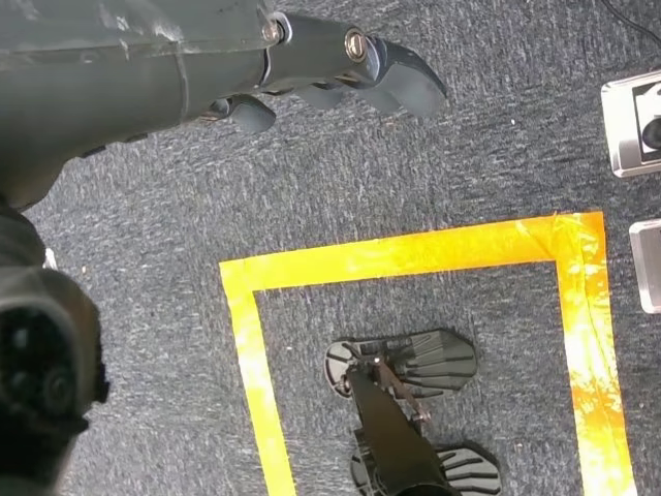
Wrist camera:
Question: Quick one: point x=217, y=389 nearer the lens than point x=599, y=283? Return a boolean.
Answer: false

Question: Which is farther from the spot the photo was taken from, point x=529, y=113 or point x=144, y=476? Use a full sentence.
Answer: Of point x=529, y=113 and point x=144, y=476, the more remote from the camera is point x=144, y=476.

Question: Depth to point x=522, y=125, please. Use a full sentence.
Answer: The distance between the lens and point x=522, y=125 is 52cm.

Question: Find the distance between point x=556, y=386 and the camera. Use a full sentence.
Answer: The depth of point x=556, y=386 is 55cm.

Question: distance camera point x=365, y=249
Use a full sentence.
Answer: Point x=365, y=249 has a depth from the camera of 60cm.

